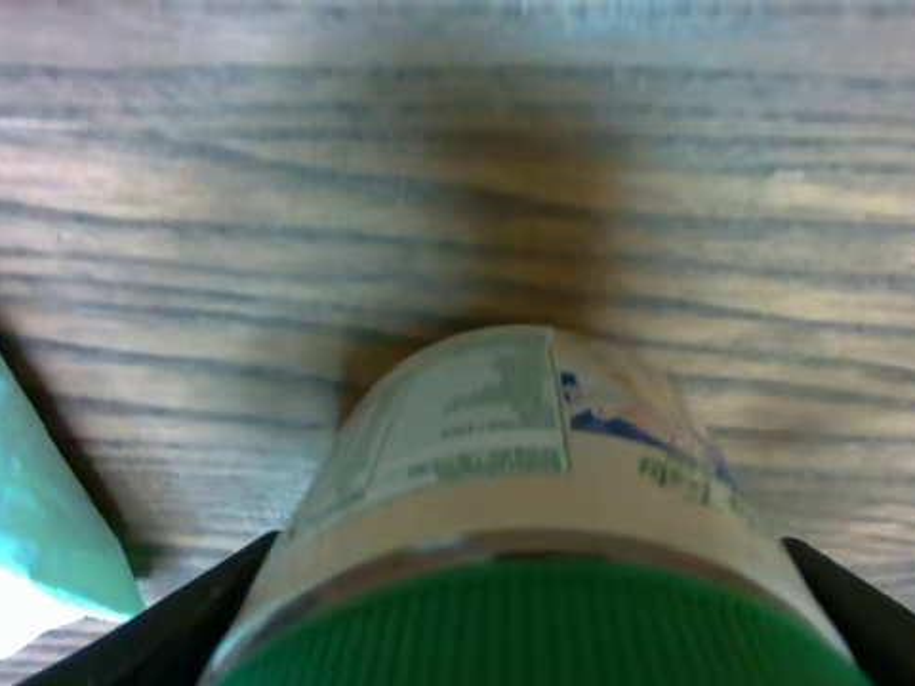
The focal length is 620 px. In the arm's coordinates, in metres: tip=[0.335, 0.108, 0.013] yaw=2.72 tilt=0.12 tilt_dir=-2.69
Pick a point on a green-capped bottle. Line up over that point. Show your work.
Green-capped bottle: at (506, 448)
Where the gripper would land: (530, 495)
Error right in the picture ≈ -0.004 m
Error up in the picture ≈ 0.029 m
Picture right, in the arm's axes = (cos(yaw), sin(yaw)) = (cos(2.72), sin(2.72)) = (-0.912, 0.409)
Picture up, in the arm's axes = (-sin(yaw), cos(yaw)) = (-0.409, -0.912)
Move = error right * picture right + error up * picture up = -0.004 * (-0.912, 0.409) + 0.029 * (-0.409, -0.912) = (-0.008, -0.028) m
Goal = tip + move = (0.335, 0.108) + (-0.008, -0.028) = (0.327, 0.080) m
Length of the move = sqrt((-0.008)^2 + (-0.028)^2) = 0.029 m
Lined up before moving (within 0.02 m)? 0.029 >= 0.02, so no
